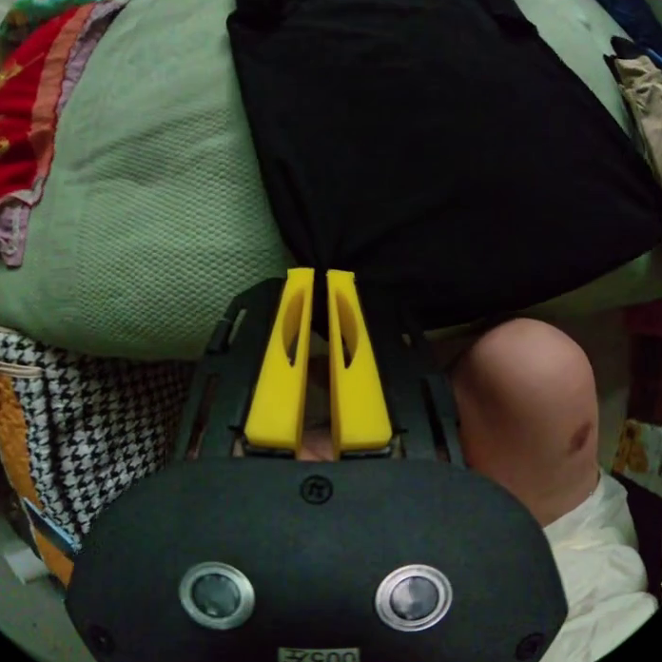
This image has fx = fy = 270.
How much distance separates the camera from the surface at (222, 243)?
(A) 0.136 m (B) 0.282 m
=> B
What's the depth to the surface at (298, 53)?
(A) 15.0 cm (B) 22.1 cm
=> B
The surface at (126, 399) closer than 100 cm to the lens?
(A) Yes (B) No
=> A
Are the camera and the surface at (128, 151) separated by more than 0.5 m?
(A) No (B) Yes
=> A
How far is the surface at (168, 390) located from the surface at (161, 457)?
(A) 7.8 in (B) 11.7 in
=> A
